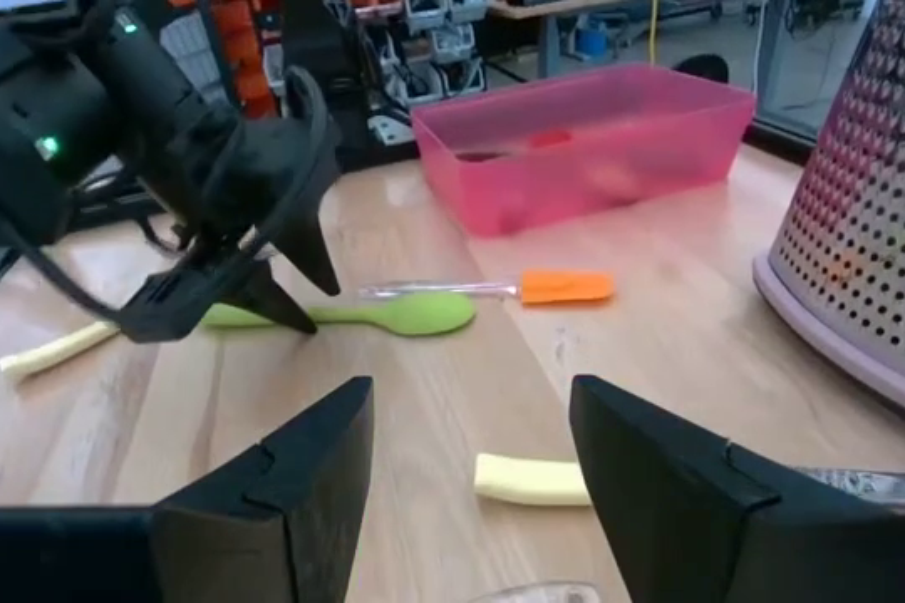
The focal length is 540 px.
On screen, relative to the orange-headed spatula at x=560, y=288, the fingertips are lower.
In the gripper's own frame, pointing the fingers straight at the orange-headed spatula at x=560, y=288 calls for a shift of 8 centimeters to the right and 6 centimeters down.
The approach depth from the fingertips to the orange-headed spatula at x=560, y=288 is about 24 centimeters.
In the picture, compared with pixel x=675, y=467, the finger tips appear higher.
